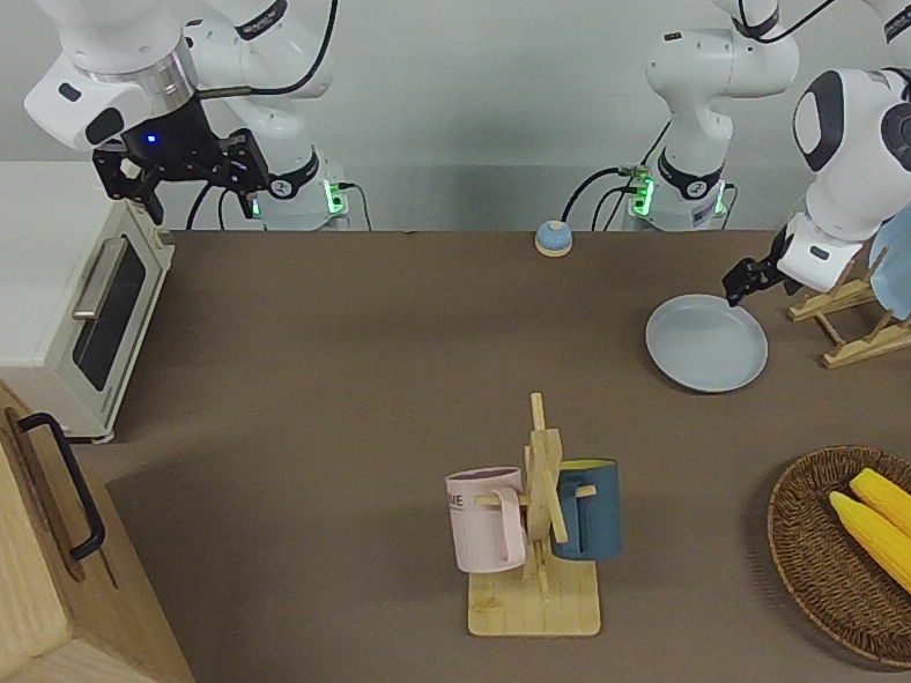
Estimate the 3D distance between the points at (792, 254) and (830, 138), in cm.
13.0
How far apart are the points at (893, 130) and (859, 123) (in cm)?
4.2
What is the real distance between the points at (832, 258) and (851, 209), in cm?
6.8
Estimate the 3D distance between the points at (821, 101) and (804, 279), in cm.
19.2
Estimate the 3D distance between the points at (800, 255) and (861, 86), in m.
0.184
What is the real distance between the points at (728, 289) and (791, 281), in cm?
12.0
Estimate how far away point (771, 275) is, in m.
0.921
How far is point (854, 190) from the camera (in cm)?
73.2
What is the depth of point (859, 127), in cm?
72.1
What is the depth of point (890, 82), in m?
0.754
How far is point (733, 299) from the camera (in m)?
0.982
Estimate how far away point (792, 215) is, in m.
0.842
